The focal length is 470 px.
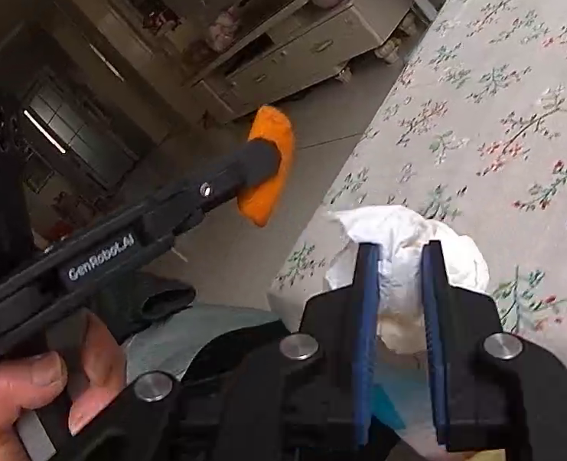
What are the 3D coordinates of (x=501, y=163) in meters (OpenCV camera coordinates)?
(0.135, -0.040, 0.268)

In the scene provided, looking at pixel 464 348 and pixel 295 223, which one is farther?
pixel 295 223

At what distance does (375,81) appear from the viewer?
5.606 ft

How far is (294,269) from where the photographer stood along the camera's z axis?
1.232 ft

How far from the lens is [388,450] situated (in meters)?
0.412

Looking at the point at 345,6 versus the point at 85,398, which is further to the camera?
the point at 345,6

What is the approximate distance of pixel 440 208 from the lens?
288 millimetres

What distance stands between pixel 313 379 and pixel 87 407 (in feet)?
0.488

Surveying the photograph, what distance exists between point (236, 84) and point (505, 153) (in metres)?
2.395

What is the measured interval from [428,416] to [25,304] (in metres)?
0.324

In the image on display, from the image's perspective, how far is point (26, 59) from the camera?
4.351 meters

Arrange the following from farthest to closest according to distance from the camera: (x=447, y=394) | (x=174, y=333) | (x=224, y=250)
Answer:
(x=224, y=250), (x=174, y=333), (x=447, y=394)

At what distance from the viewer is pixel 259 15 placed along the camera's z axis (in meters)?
2.042

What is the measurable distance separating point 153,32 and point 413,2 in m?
2.101

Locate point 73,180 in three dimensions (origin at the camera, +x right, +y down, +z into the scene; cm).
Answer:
(-233.9, -44.1, 481.4)

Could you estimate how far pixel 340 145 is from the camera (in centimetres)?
158.1

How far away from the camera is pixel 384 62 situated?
1.715m

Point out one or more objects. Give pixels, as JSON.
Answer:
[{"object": "crumpled white paper tissue", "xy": [402, 241]}]
